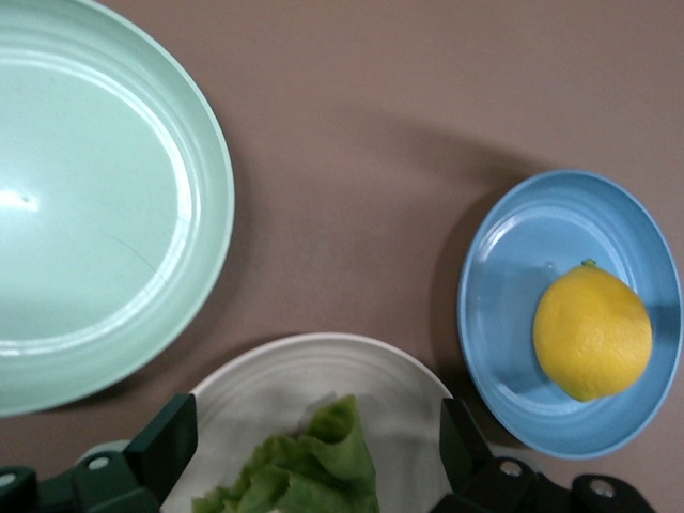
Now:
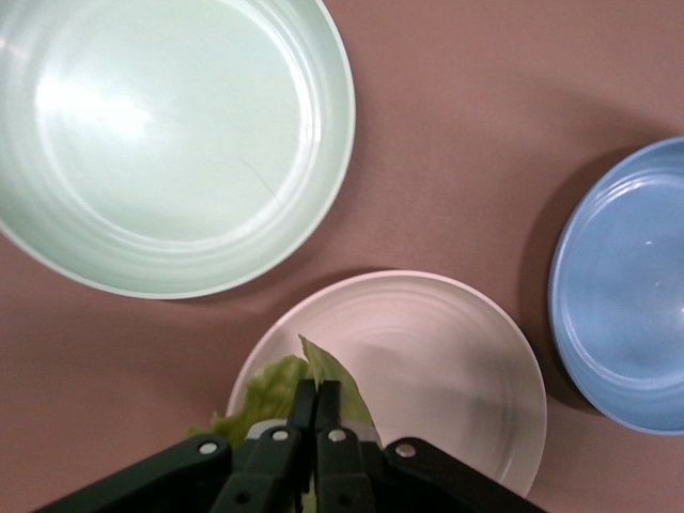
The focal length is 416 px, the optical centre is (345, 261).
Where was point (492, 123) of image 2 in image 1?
[379, 174]
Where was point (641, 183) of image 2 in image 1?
[525, 216]
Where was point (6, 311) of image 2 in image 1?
out of view
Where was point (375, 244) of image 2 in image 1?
[276, 309]
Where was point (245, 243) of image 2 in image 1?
[126, 329]
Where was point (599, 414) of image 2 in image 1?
[529, 446]
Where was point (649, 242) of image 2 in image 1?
[542, 269]
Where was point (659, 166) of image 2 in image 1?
[537, 199]
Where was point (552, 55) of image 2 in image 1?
[424, 107]
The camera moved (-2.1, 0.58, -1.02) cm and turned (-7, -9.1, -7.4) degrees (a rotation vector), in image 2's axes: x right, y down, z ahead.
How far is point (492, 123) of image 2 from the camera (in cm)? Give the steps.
Same point in image 1: (379, 174)
Lens distortion: small
Corrected for the turn = (379, 174) rotated by (7, 9.1, 7.4) degrees = (464, 126)
Disparity in x = 464 - 492 = -28 px
Pixels from centre = 464 - 345 = 119 px
Depth = (focal length * move right - pixels from centre * move ahead) / disparity = (416 * (-2.1) - 119 * (-1.02)) / (-28) = (-873.6 - (-121.38)) / (-28) = -752.22 / (-28) = 26.9 cm
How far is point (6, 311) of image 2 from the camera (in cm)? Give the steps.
Same point in image 1: out of view, so can't triangulate
Depth ~ 22.7 cm
